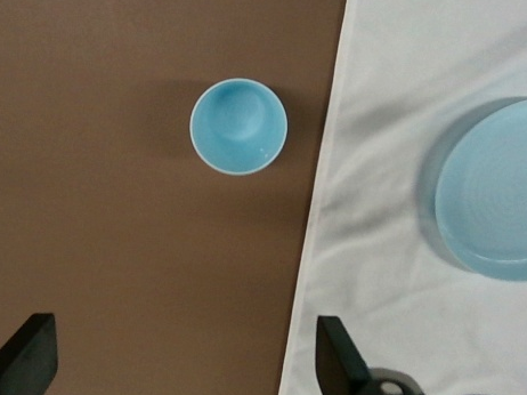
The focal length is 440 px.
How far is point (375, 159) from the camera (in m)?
0.435
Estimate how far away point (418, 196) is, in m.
0.444
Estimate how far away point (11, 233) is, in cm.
46.8
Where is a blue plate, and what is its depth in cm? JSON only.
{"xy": [518, 187], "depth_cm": 43.2}
